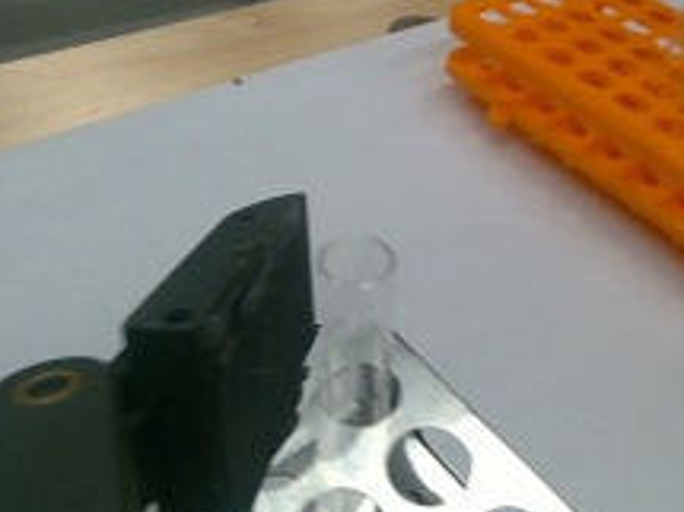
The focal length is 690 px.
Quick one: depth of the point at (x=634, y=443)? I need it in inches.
9.1
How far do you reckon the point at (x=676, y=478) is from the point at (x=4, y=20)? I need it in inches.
70.8
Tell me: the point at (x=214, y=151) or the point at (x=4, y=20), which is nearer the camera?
point at (x=214, y=151)
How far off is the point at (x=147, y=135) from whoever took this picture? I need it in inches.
13.4
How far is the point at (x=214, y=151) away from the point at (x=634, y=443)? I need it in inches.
8.7
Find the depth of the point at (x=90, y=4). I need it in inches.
69.3
